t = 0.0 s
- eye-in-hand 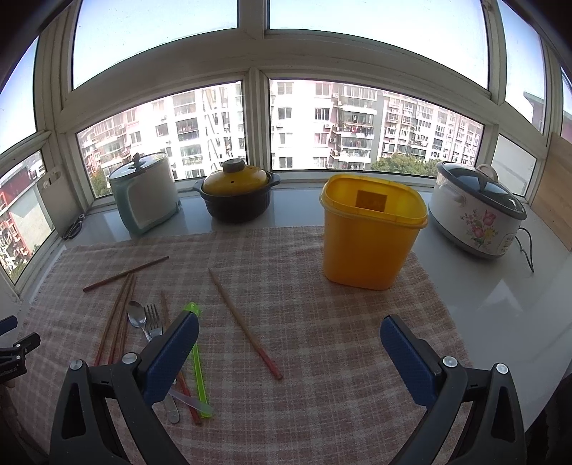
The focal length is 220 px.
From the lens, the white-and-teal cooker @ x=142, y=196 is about 399 millimeters away.
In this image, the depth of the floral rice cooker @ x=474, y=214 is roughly 321 millimeters.
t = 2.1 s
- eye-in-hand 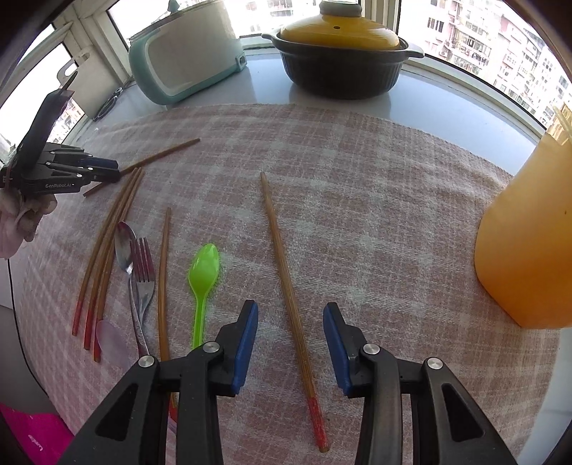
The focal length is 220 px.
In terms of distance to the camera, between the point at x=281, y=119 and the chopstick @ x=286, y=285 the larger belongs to the point at x=281, y=119.
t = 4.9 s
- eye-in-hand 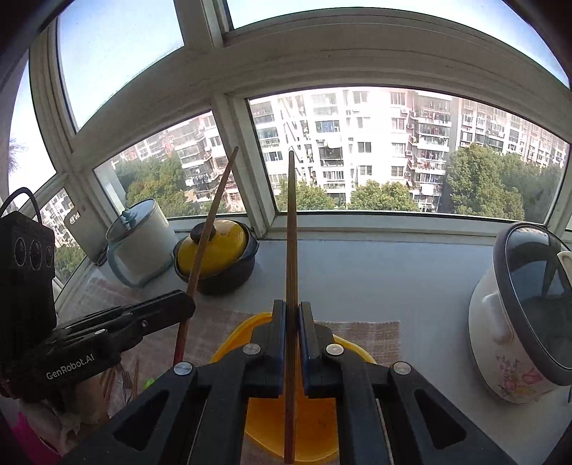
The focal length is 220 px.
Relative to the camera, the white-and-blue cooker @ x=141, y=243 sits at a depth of 429 millimeters.
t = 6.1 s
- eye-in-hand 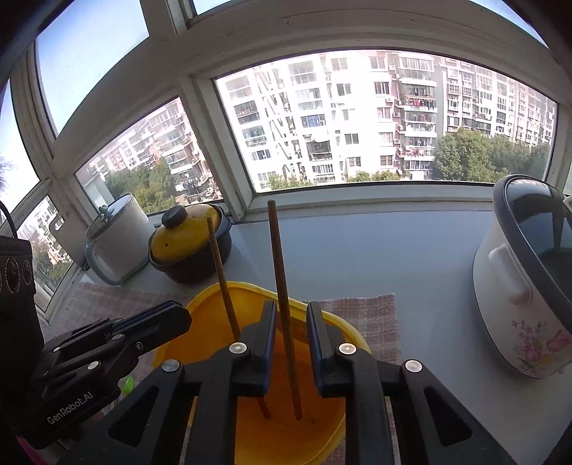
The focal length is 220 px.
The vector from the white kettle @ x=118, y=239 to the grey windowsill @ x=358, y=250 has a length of 499 millimeters.
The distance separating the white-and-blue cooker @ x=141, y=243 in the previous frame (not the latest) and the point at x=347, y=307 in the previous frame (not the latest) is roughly 459 millimeters.
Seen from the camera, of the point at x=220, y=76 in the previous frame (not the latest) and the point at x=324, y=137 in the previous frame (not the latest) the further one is the point at x=324, y=137 in the previous frame (not the latest).
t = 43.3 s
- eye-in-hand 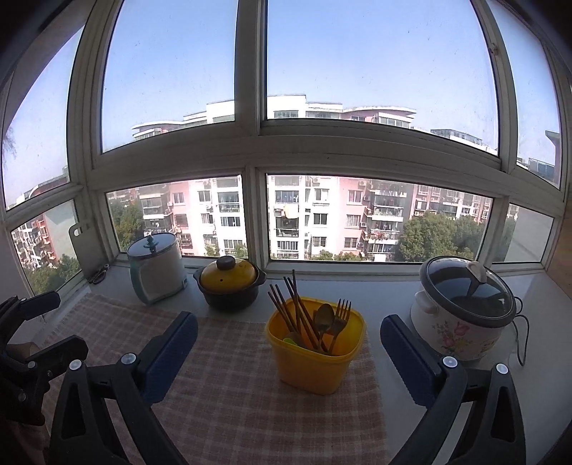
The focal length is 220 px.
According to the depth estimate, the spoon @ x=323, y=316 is 357 millimeters from the camera.
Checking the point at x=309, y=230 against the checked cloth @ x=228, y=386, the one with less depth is the checked cloth @ x=228, y=386.
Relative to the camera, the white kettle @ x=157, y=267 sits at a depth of 520 millimeters.
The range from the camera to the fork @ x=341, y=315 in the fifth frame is 351 millimeters.
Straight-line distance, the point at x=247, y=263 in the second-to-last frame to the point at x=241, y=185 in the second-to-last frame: 176 millimeters.
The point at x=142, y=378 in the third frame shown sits 294 millimeters from the camera.
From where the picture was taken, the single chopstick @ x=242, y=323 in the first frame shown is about 280 millimeters away.
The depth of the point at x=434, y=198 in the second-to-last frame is 377 millimeters.
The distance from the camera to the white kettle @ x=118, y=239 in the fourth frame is 387 millimeters.
